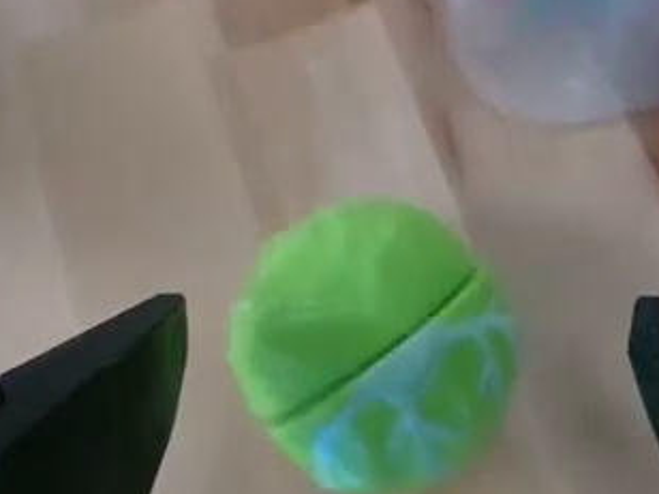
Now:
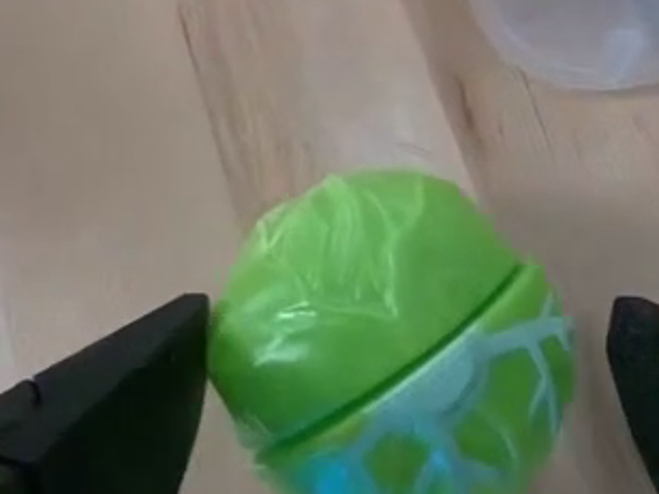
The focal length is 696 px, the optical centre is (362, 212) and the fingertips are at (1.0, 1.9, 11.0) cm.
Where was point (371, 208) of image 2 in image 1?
[354, 232]
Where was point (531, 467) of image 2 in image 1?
[483, 429]
